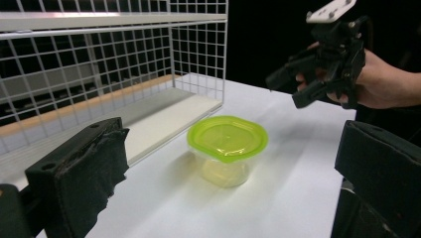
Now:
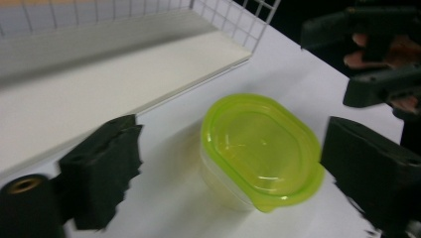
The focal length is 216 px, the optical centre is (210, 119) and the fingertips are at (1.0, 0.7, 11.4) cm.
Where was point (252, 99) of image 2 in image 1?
[217, 119]
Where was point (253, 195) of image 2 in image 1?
[222, 157]
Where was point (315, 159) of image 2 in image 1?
[261, 134]
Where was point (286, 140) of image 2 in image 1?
[242, 132]
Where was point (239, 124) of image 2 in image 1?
[211, 133]
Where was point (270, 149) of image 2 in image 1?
[232, 138]
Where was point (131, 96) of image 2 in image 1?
[143, 143]
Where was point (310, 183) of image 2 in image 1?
[259, 144]
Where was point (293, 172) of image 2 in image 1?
[249, 144]
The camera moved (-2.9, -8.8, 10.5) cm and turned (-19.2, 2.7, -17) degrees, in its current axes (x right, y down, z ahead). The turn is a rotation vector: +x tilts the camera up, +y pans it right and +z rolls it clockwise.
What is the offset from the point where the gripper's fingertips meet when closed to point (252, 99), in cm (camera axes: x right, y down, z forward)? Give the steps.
Match in image 1: (217, 119)
Lens distortion: small
Corrected for the turn = (217, 119) rotated by (19.2, -2.7, 17) degrees = (218, 46)
Disparity in y = 46 - 99 = -53 px
Pixels from centre = 46 - 119 = -73 px
Depth = (focal length × move down - pixels from centre × move ahead) / disparity = (216 × (-8.8) - (-73) × 10.5) / (-53) = (-1900.8 - (-766.5)) / (-53) = -1134.3 / (-53) = 21.4 cm
Right of the camera = (x - centre x) × depth / focal length = (252 - 210) × 21.4 / 216 = 4.2 cm
Down from the camera = (y - centre y) × depth / focal length = (99 - 119) × 21.4 / 216 = -2.0 cm
From the fingertips = (right, down, depth) - fingertips = (4.2, -2.0, 21.4) - (1.0, 0.7, 11.4) = (3.2, -2.7, 10.0) cm
Would the fingertips close on that exact spot? no
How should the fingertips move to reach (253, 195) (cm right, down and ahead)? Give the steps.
Match in image 1: (222, 157)
Lens distortion: small
Corrected for the turn = (222, 157) rotated by (19.2, -2.7, 17) degrees = (211, 85)
Disparity in y = 85 - 195 = -110 px
Pixels from centre = 85 - 119 = -34 px
Depth = (focal length × move down - pixels from centre × move ahead) / disparity = (216 × (-8.8) - (-34) × 10.5) / (-110) = (-1900.8 - (-357)) / (-110) = -1543.8 / (-110) = 14.0 cm
Right of the camera = (x - centre x) × depth / focal length = (253 - 210) × 14.0 / 216 = 2.8 cm
Down from the camera = (y - centre y) × depth / focal length = (195 - 119) × 14.0 / 216 = 4.9 cm
From the fingertips = (right, down, depth) - fingertips = (2.8, 4.9, 14.0) - (1.0, 0.7, 11.4) = (1.8, 4.2, 2.6) cm
Would the fingertips close on that exact spot? no
